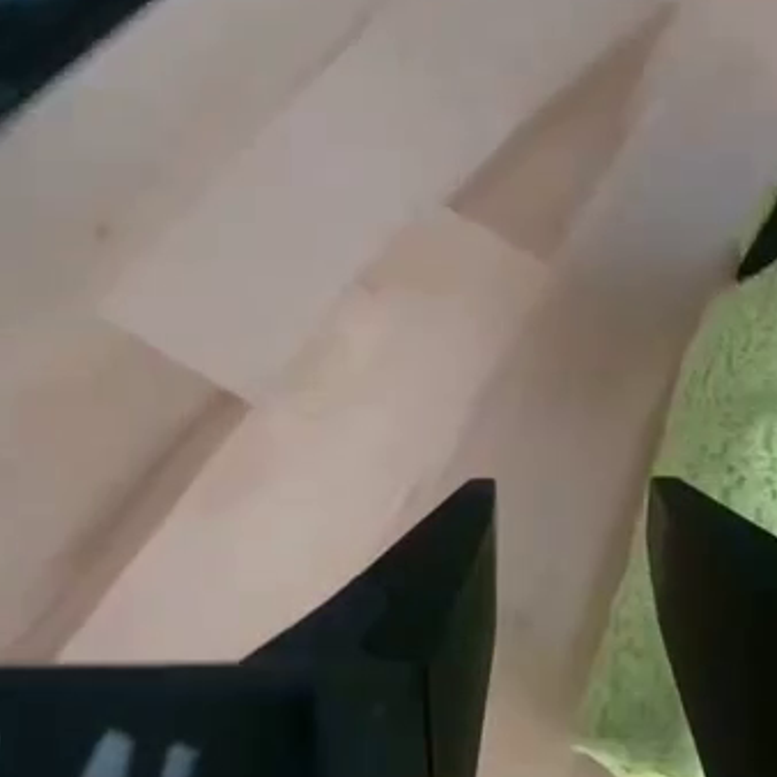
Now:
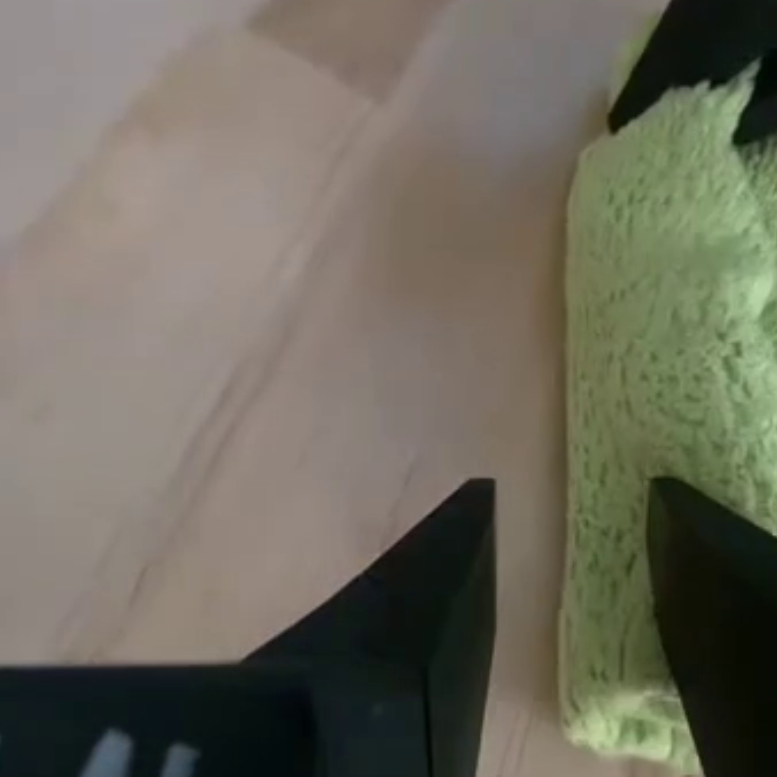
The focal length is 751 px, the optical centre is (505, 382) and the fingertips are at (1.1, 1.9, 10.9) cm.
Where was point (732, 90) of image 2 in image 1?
out of view
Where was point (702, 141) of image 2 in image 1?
out of view
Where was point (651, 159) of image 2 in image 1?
[745, 312]
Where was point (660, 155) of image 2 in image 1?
[753, 309]
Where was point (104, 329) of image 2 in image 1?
[334, 443]
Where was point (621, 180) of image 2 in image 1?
[722, 328]
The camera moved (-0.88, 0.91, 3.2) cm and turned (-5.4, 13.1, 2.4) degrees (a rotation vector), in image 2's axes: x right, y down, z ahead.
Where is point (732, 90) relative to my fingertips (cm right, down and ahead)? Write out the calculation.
Match in image 1: out of view, so can't triangulate
Depth by eye ≈ 15.3 cm
Right of the camera = (x - centre x) × depth / focal length = (732 - 505) × 15.3 / 751 = 4.6 cm
Down from the camera = (y - centre y) × depth / focal length = (90 - 382) × 15.3 / 751 = -5.9 cm
Offset = (right, down, depth) - fingertips = (4.6, -5.9, 15.3) - (1.1, 1.9, 10.9) = (3.5, -7.8, 4.4) cm
Would the fingertips close on that exact spot? no
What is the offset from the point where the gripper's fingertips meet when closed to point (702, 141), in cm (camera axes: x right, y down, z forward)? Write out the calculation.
Match in image 1: out of view, so can't triangulate
Depth by eye ≈ 14.6 cm
Right of the camera = (x - centre x) × depth / focal length = (702 - 505) × 14.6 / 751 = 3.8 cm
Down from the camera = (y - centre y) × depth / focal length = (141 - 382) × 14.6 / 751 = -4.7 cm
Offset = (right, down, depth) - fingertips = (3.8, -4.7, 14.6) - (1.1, 1.9, 10.9) = (2.7, -6.6, 3.7) cm
Would the fingertips close on that exact spot? no
